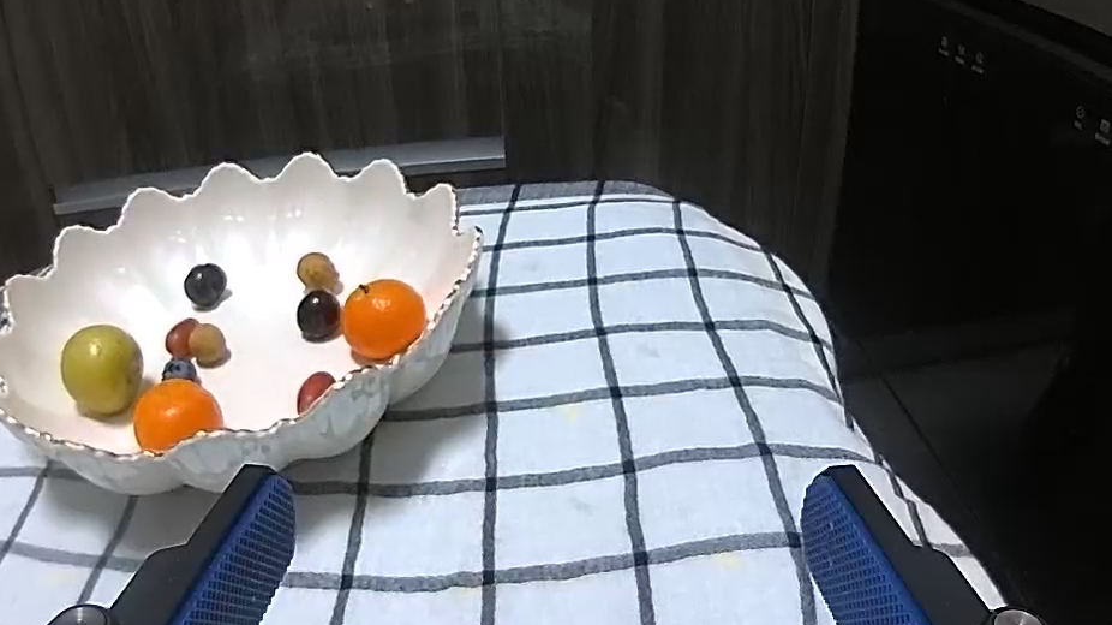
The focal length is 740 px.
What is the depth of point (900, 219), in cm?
71.9
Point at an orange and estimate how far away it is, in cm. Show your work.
Pixel: (381, 323)
Edge pixels: (343, 337), (421, 298)
Size in the image = √((421 - 343)² + (337 - 298)²) = 87 px
True size ≈ 4.7 cm
Depth = focal length · true size / size in the image = 740 · 4.7 / 87 = 40.0 cm
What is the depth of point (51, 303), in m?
0.38
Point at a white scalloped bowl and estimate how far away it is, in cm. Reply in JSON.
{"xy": [120, 274], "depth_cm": 42.8}
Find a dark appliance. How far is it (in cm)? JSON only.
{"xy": [1101, 171], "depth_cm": 40.7}
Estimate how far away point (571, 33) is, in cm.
76.4
